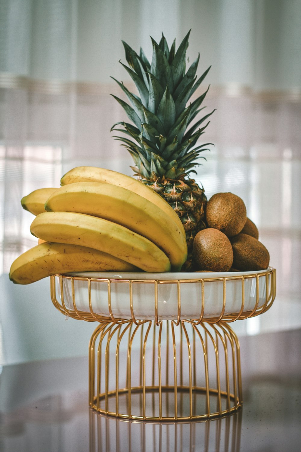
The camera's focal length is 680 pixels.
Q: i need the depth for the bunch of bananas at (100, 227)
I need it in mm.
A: 805 mm
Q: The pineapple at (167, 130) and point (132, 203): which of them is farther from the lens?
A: the pineapple at (167, 130)
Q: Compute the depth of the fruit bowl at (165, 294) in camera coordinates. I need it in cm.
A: 80.2 cm
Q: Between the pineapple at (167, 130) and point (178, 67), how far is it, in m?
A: 0.096 m
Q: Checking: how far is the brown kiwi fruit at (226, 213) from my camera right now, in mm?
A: 922 mm
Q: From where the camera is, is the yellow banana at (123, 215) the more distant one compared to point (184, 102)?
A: no
